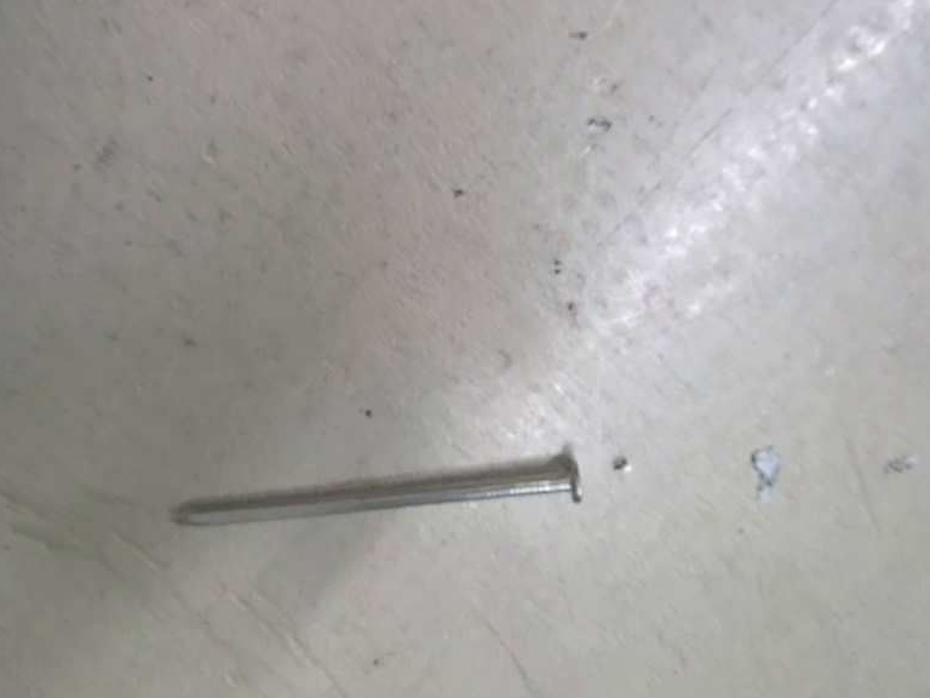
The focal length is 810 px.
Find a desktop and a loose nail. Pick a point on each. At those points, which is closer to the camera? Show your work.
Desktop: at (452, 32), depth ~ 12.1 cm
Loose nail: at (375, 492), depth ~ 14.5 cm
Comparison: 12.1 < 14.5
Closer: desktop
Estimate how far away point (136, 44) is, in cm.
12.2
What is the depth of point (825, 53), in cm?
12.1
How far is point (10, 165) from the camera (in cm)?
12.7
